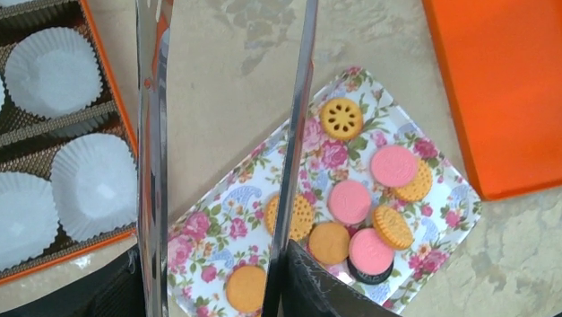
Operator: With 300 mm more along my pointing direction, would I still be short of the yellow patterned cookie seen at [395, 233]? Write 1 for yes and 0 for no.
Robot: 0
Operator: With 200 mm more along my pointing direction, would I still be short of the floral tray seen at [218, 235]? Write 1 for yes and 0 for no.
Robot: 0
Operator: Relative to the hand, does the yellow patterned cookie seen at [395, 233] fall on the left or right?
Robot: right
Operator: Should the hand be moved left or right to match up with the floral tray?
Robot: left
